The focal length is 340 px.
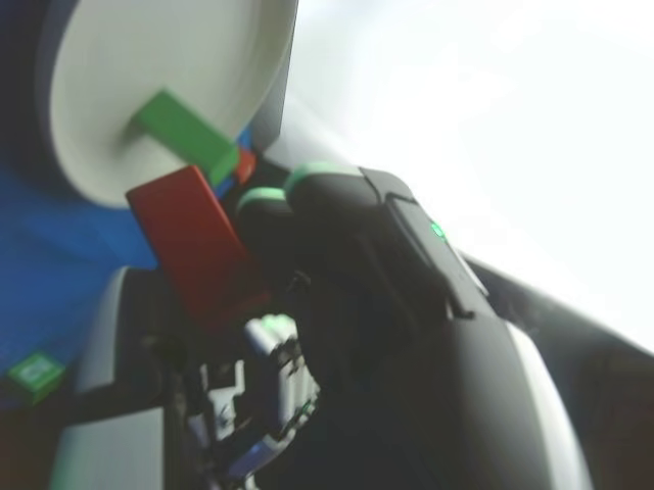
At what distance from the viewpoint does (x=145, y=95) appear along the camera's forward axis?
0.221 m

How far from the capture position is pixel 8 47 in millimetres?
135

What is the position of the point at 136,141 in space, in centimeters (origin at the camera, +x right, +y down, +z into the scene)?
(-15.2, -8.5, 23.9)

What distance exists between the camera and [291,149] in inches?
20.36

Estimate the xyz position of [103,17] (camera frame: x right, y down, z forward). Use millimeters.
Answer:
(-119, -117, 158)

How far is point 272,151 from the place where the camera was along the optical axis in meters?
0.523

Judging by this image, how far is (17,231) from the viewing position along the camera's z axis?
20.1 centimetres

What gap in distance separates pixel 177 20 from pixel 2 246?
17.2cm

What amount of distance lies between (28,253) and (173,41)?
0.556 feet

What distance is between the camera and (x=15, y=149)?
0.549 feet

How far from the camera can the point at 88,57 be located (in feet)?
0.541

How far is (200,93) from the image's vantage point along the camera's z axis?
0.883ft

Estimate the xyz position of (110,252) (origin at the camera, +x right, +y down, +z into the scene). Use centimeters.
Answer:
(-22.1, -0.8, 31.1)

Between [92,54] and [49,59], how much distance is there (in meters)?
0.052

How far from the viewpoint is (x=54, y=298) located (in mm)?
276

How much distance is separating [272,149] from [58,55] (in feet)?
1.350

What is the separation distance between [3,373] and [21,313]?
0.221 ft

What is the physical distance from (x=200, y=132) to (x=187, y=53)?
54 millimetres
